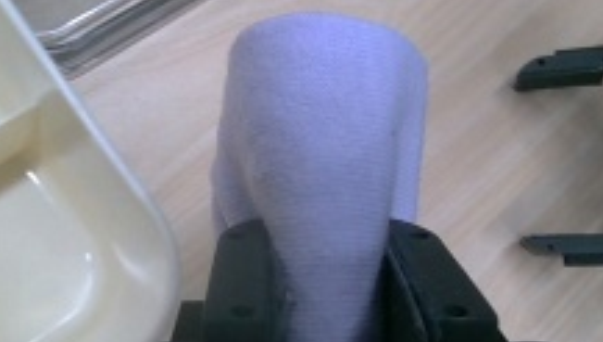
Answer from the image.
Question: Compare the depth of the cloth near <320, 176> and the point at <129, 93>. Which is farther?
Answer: The point at <129, 93>

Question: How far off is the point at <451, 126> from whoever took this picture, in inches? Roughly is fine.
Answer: 11 in

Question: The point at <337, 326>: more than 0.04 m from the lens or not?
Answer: Yes

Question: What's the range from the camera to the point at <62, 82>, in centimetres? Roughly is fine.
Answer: 14 cm

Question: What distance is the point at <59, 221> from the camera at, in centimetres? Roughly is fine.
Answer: 20 cm

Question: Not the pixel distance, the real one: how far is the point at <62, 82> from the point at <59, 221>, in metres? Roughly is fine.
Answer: 0.08 m

